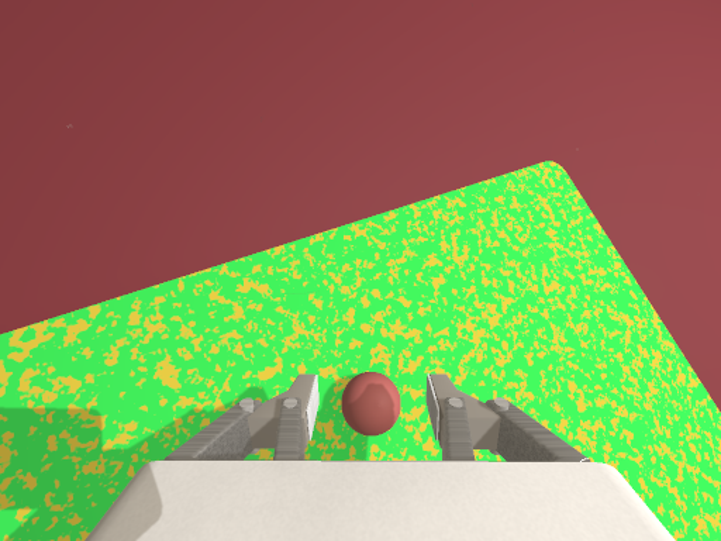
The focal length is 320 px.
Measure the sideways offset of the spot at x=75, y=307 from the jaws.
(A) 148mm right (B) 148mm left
B
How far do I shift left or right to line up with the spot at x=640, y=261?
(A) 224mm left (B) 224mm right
B
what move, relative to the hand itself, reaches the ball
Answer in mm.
0mm left, 19mm down, 14mm forward
